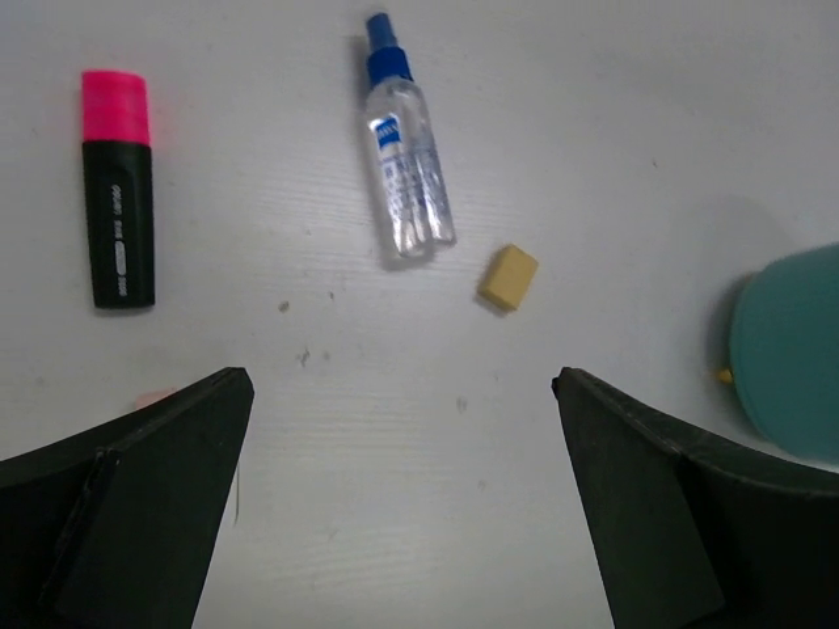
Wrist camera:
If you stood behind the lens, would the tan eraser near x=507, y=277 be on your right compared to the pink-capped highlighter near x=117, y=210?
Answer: Yes
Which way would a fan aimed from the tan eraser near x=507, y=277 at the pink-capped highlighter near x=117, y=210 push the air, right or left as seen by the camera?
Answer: Left
